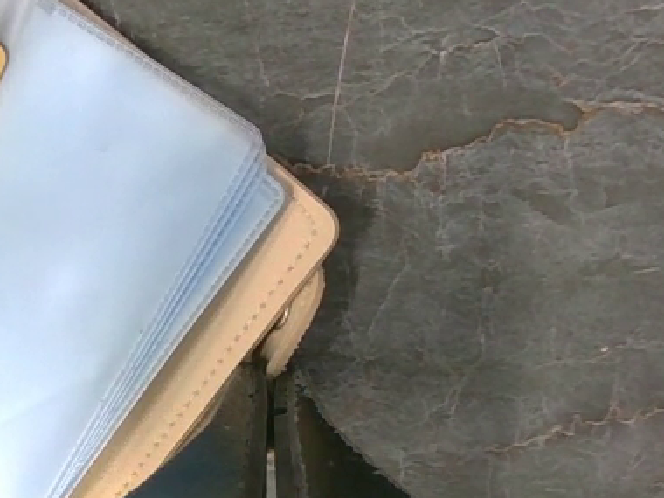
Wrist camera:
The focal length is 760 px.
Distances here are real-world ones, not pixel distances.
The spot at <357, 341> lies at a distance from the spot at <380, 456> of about 1.0 inches.
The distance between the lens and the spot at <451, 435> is 6.0 inches.
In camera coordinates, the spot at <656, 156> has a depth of 5.6 inches.
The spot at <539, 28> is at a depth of 5.5 inches.
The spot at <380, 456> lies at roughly 6.0 inches from the camera.
